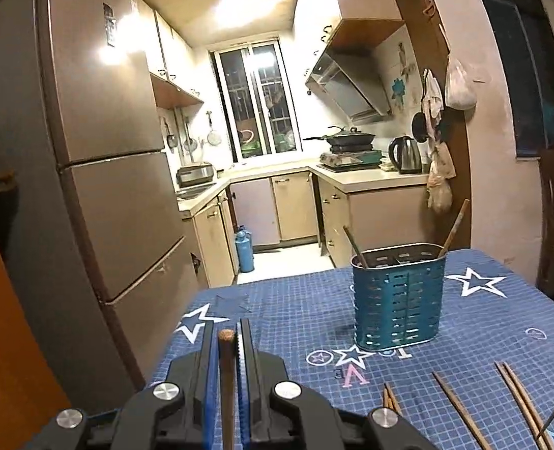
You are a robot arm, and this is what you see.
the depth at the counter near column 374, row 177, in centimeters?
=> 165.0 centimeters
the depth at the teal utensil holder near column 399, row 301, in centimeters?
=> 42.3 centimeters
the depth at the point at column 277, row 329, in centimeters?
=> 54.9 centimeters
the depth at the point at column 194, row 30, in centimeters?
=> 256.5 centimeters
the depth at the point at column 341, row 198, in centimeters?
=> 175.6 centimeters
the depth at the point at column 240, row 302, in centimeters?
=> 67.7 centimeters
